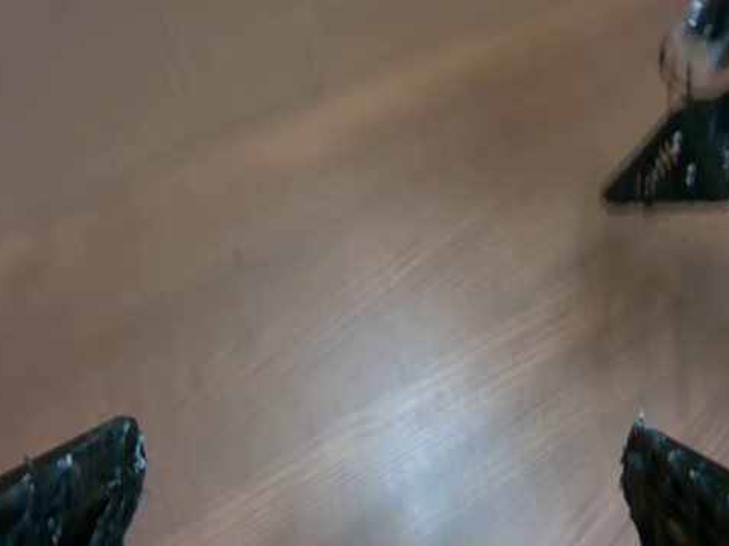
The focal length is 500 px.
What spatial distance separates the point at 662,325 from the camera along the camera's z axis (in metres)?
0.475

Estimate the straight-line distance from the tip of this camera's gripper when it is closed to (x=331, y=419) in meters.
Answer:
0.365

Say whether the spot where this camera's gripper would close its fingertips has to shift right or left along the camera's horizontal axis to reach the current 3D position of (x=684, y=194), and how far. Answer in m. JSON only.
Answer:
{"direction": "right", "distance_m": 0.208}

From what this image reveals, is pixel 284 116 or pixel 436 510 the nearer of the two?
pixel 436 510

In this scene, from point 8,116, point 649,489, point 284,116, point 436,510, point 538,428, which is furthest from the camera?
point 284,116

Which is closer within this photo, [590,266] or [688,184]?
[688,184]

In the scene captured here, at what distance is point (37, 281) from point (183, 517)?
11.65 inches

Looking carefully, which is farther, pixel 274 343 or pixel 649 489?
pixel 274 343

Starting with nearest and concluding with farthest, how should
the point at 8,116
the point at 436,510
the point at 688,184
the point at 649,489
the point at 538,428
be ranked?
1. the point at 649,489
2. the point at 688,184
3. the point at 436,510
4. the point at 538,428
5. the point at 8,116

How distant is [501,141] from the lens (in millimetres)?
602

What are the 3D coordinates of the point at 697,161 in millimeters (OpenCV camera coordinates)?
(205, -69, 291)

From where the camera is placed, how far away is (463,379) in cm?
45.7

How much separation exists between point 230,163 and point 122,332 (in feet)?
0.757

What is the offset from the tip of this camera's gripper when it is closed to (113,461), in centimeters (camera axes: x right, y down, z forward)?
(-4.7, -0.1, -0.9)

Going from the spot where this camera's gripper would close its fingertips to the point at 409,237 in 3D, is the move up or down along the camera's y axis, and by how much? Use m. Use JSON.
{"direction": "up", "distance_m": 0.073}

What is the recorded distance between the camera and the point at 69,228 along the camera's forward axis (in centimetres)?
56.2

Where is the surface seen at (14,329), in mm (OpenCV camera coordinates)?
(-344, 56, 502)

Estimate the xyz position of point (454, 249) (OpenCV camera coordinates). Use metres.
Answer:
(0.098, -0.025, 0.527)

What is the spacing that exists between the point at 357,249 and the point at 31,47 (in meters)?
0.340

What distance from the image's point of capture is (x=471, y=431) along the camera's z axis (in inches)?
17.09

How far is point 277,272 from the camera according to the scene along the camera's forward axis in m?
0.522

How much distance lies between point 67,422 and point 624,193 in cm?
50.2

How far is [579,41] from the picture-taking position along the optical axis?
69.0 centimetres

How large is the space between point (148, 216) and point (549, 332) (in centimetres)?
44.9

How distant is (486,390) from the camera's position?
0.451 metres

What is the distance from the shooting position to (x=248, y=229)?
1.809 feet

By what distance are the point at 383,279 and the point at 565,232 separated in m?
0.209
